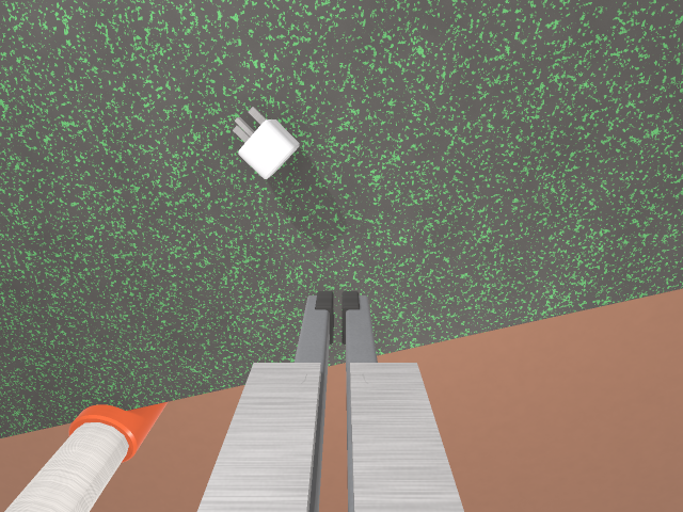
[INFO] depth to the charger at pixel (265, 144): 292 mm.
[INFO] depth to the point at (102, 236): 371 mm.
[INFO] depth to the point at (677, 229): 349 mm.
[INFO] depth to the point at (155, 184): 348 mm.
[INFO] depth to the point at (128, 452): 469 mm.
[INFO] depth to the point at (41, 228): 371 mm.
